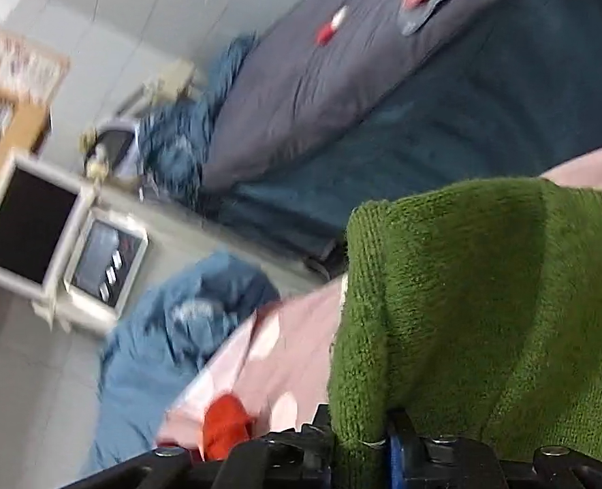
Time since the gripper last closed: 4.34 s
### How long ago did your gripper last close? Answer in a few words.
4.34 s ago

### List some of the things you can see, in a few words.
Green knitwear, polka-dot cloth, blue fabric, dark screens

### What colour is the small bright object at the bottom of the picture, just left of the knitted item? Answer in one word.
Red

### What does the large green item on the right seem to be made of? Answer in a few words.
Knitted yarn, perhaps wool

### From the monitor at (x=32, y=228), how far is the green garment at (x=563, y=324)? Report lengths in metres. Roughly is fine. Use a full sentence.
A string stretched from the monitor at (x=32, y=228) to the green garment at (x=563, y=324) would measure 1.4 m.

